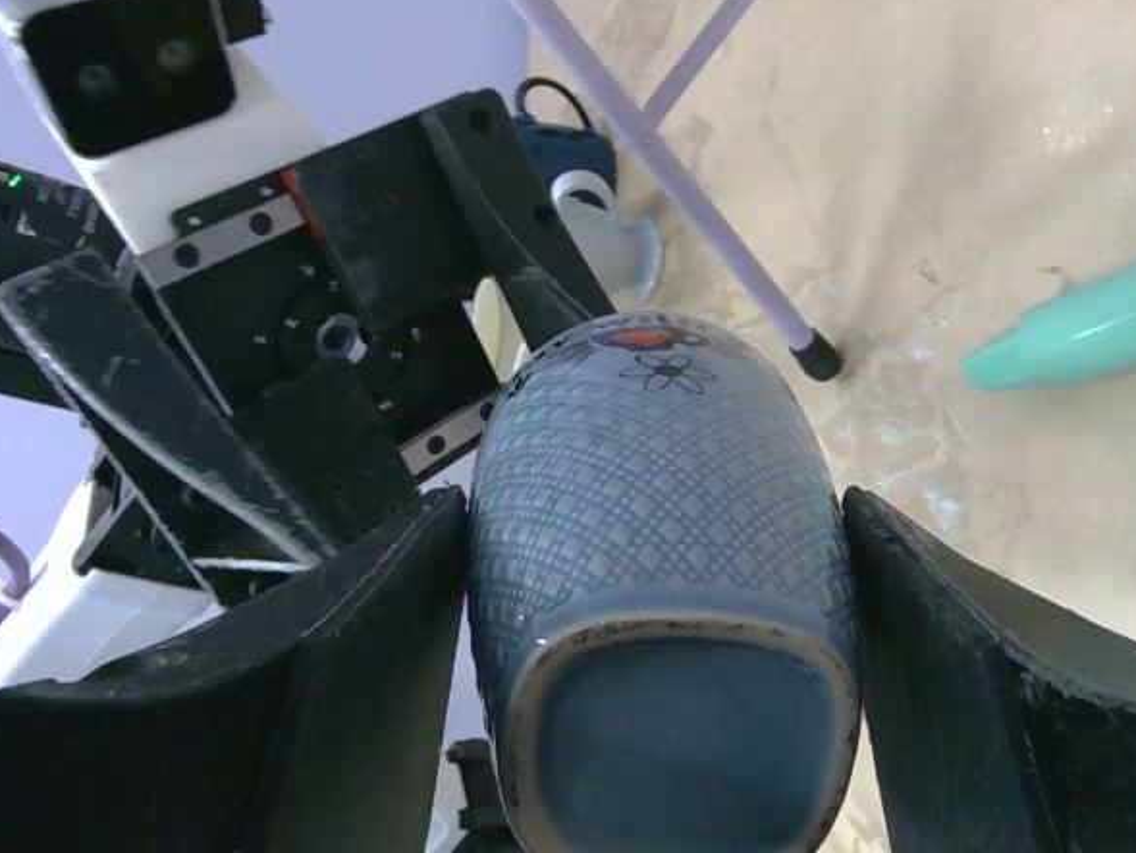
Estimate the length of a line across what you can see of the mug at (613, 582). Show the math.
Real size ≈ 5.2 cm
Endpoints: (469, 582), (851, 582)
Size in pixels = 851 - 469 = 382 px
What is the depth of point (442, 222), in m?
0.236
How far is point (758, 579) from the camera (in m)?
0.102
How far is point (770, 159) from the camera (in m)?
0.485
